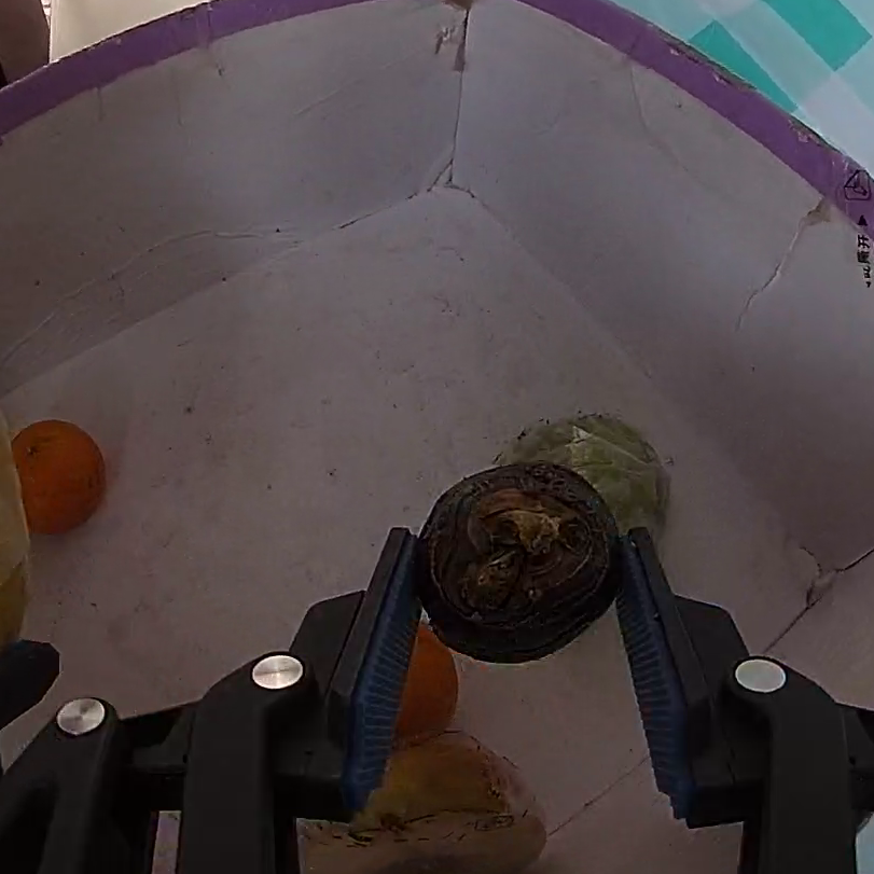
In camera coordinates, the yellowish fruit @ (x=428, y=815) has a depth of 0.114 m.
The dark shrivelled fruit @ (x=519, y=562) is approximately 0.034 m in width.
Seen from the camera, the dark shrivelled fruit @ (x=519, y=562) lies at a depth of 0.108 m.
